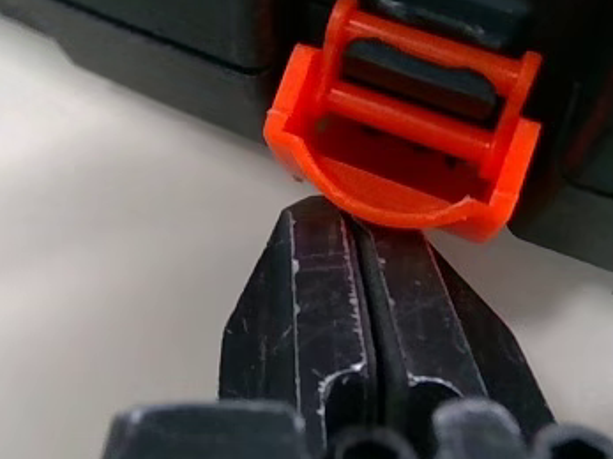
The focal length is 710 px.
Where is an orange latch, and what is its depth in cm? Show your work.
Location: (318, 122)
Opposite edges: (282, 83), (529, 162)
Size in pixels = √((529 − 282)² + (162 − 83)²) = 259 px
True size ≈ 2.7 cm
Depth = focal length × true size / size in pixels = 710 × 2.7 / 259 = 7.4 cm
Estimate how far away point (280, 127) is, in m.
0.074
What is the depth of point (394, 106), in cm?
7.7
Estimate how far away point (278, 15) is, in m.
0.083
